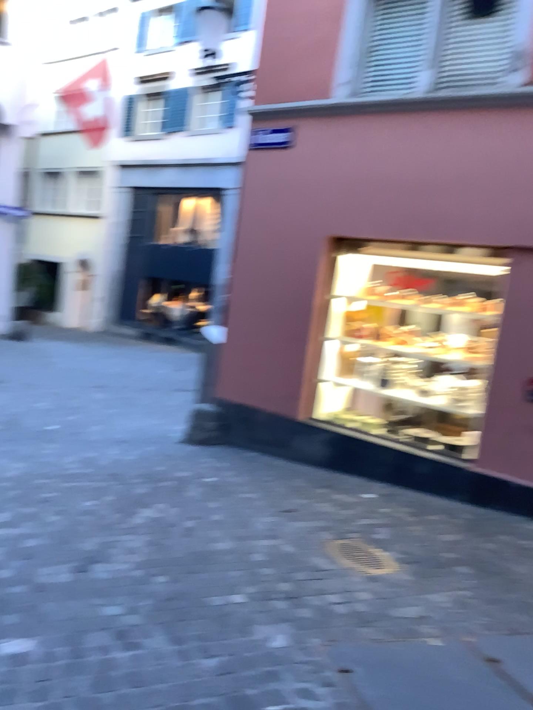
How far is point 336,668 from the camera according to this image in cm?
233

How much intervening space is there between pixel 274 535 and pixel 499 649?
58.9 inches

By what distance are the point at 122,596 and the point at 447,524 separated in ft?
8.41

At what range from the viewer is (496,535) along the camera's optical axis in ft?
13.8

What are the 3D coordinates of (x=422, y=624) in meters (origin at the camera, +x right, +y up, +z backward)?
(0.73, -1.29, -2.77)

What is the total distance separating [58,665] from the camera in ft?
7.08

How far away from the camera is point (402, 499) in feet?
16.1

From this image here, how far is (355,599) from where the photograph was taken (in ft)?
9.67

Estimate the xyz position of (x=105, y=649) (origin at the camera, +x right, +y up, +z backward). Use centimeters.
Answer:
(-61, -116, -228)

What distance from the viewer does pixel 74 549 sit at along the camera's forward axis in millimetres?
3215

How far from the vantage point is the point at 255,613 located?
269 cm

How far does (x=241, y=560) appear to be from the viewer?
3285 mm

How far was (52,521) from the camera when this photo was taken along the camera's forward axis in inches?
142

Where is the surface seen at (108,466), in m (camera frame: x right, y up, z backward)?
(-1.31, -0.99, -4.95)
